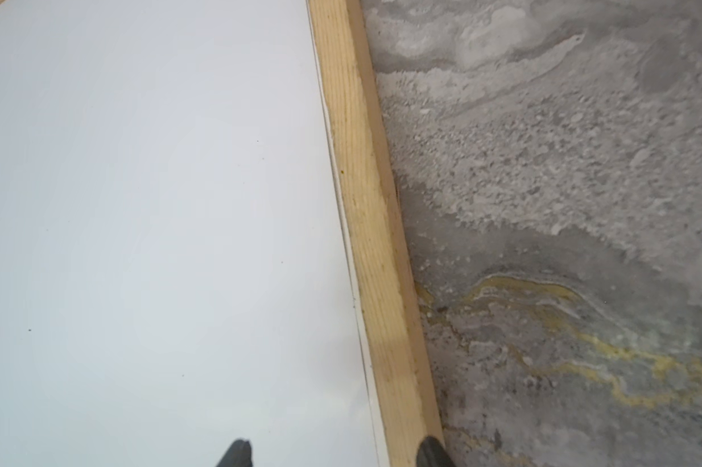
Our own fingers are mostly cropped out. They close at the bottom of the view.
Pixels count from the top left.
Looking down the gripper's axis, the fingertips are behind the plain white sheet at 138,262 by 9.5 cm.
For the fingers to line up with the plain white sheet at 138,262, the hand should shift 8.9 cm to the left.
